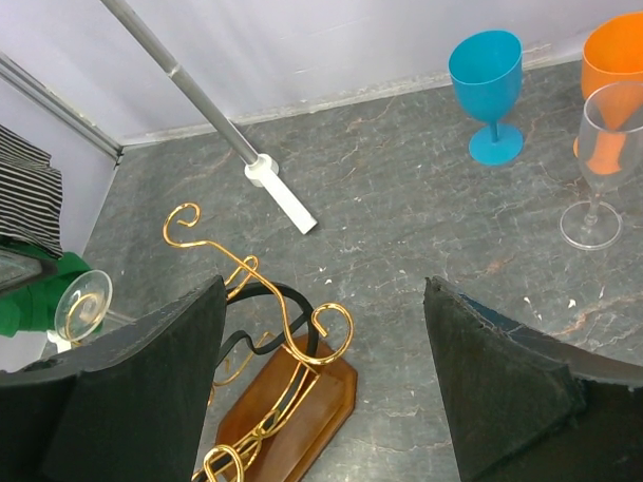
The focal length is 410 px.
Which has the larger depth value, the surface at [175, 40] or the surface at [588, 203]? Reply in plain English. From the camera's viewpoint, the farther of the surface at [175, 40] and the surface at [588, 203] is the surface at [175, 40].
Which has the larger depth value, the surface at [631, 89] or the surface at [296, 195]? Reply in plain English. From the camera's viewpoint, the farther of the surface at [631, 89] and the surface at [296, 195] is the surface at [296, 195].
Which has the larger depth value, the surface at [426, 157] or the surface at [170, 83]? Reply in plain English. From the camera's viewpoint, the farther of the surface at [426, 157] and the surface at [170, 83] is the surface at [170, 83].
